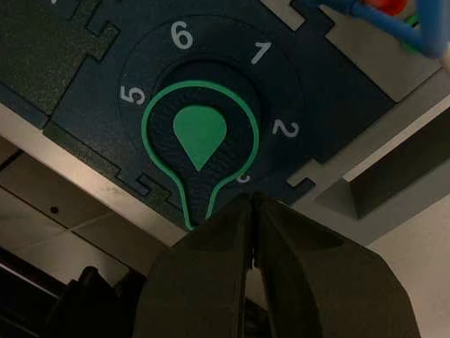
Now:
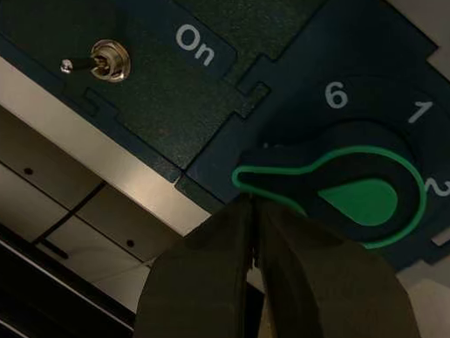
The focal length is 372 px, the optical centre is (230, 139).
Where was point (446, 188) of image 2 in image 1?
[293, 129]
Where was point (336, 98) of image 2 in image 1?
[182, 38]
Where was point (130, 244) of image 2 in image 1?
[54, 210]
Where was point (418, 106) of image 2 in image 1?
[258, 47]
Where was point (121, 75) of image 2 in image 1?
out of view
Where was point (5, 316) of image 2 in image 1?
out of view
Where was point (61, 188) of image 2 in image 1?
out of view
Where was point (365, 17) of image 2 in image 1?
out of view
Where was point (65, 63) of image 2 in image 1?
out of view
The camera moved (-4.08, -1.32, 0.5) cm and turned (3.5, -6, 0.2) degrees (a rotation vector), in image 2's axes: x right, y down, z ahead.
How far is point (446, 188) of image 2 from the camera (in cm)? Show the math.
Same point in image 1: (293, 129)
Lens distortion: small
With the camera's turn undone = (293, 129) rotated by (-3.5, 6, -0.2) degrees = (334, 151)
Shift in x = 334 - 446 = -112 px
Pixels from centre = 334 - 230 = 104 px
Depth = (focal length · move right - pixels from centre · move ahead) / shift = (372 · (-4.08) - 104 · 0.5) / (-112) = (-1517.76 - 52) / (-112) = -1569.76 / (-112) = 14.0 cm
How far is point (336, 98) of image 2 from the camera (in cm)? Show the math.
Same point in image 1: (182, 38)
Lens distortion: small
With the camera's turn undone = (182, 38) rotated by (-3.5, 6, -0.2) degrees = (221, 63)
Shift in x = 221 - 336 = -115 px
Pixels from centre = 221 - 230 = -9 px
Depth = (focal length · move right - pixels from centre · move ahead) / shift = (372 · (-4.08) - (-9) · 0.5) / (-115) = (-1517.76 - (-4.5)) / (-115) = -1513.26 / (-115) = 13.2 cm
